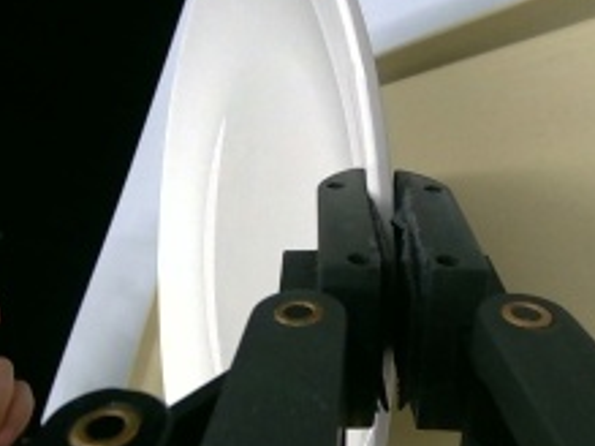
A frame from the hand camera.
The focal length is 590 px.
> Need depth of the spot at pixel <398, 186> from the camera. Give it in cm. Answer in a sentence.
The depth of the spot at pixel <398, 186> is 11 cm.
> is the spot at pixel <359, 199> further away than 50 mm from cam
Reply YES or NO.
YES
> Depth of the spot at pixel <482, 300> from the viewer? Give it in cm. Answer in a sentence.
From the lens, the spot at pixel <482, 300> is about 8 cm away.
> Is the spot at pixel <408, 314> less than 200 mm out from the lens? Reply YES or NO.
YES
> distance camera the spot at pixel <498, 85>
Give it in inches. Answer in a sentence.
The distance between the lens and the spot at pixel <498, 85> is 8 in.
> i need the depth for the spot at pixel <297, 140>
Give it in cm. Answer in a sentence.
The range from the camera to the spot at pixel <297, 140> is 19 cm.
